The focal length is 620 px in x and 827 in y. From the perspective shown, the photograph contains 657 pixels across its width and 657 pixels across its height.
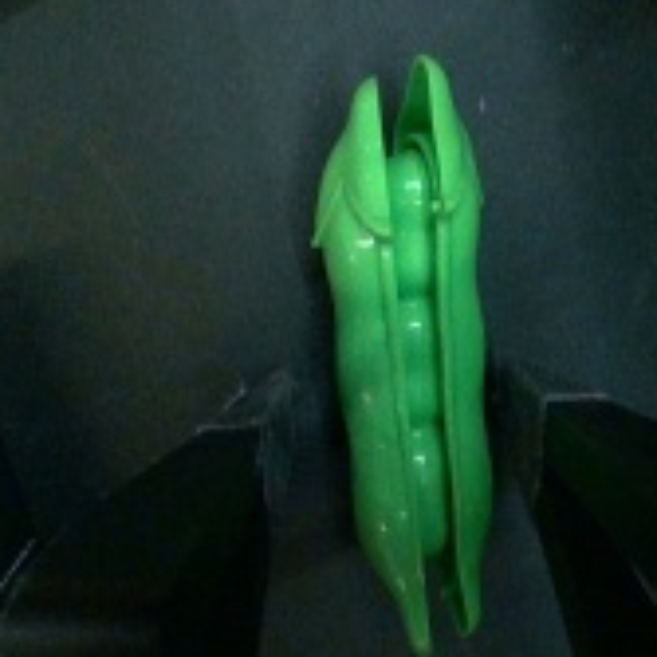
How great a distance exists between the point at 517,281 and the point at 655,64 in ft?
0.164

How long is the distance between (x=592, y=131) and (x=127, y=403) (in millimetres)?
120

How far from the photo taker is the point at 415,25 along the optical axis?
0.138m

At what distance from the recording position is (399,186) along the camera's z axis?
125mm

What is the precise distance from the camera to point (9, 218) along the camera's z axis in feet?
0.466

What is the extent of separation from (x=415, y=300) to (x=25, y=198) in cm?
8.8

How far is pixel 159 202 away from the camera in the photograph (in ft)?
0.468

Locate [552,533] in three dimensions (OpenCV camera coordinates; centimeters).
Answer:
(4.4, 3.0, 11.9)

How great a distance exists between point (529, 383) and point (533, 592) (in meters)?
0.059

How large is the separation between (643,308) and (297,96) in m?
0.093

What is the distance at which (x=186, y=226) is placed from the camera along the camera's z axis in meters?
0.144

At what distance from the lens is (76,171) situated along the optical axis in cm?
14.1

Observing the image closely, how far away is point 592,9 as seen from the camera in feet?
0.453

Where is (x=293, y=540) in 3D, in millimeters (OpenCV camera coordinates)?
(-9, 40, 156)

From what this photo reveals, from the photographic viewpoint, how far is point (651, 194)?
145 millimetres

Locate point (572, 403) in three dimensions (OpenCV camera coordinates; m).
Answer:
(0.045, 0.010, 0.112)

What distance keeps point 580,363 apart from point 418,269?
5.4cm

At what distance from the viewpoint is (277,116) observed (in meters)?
0.140
